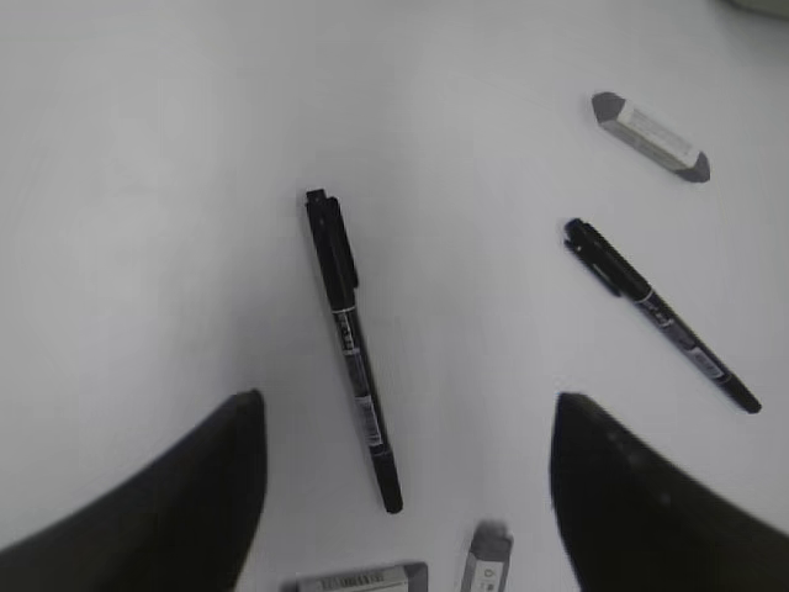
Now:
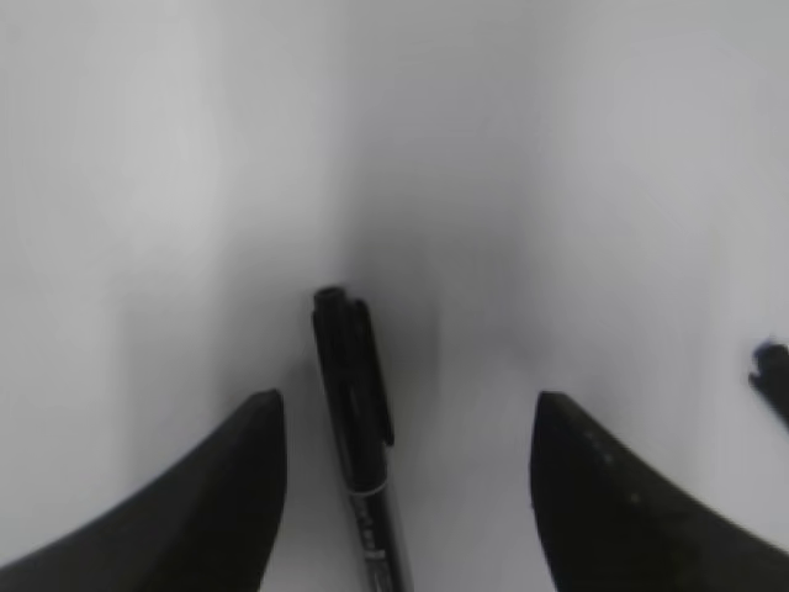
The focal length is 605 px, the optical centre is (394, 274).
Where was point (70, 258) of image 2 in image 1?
[165, 172]
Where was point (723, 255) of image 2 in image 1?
[537, 169]
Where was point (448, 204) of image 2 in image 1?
[380, 139]
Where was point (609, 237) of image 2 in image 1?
[472, 158]
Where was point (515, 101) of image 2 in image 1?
[412, 82]
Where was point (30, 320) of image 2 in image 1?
[140, 210]
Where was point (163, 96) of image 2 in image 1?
[219, 80]
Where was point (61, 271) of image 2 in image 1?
[159, 180]
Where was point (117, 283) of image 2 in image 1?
[192, 187]
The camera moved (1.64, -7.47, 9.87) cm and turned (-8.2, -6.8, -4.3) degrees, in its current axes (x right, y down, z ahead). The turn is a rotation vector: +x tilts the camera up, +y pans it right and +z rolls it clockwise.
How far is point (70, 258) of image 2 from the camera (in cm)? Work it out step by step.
In image 1: (165, 172)
Lens distortion: small
Without the rotation = (165, 172) rotated by (8.2, 6.8, 4.3) degrees = (249, 71)
Shift in y = 71 - 258 = -187 px
Pixels from centre = 71 - 274 = -203 px
Depth = (focal length * move down - pixels from centre * move ahead) / shift = (605 * (-7.47) - (-203) * 9.87) / (-187) = (-4519.35 - (-2003.61)) / (-187) = -2515.74 / (-187) = 13.5 cm
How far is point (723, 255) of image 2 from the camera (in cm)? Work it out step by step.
In image 1: (537, 169)
Lens distortion: small
Without the rotation = (537, 169) rotated by (8.2, 6.8, 4.3) degrees = (634, 86)
Shift in y = 86 - 255 = -169 px
Pixels from centre = 86 - 274 = -188 px
Depth = (focal length * move down - pixels from centre * move ahead) / shift = (605 * (-7.47) - (-188) * 9.87) / (-169) = (-4519.35 - (-1855.56)) / (-169) = -2663.79 / (-169) = 15.8 cm
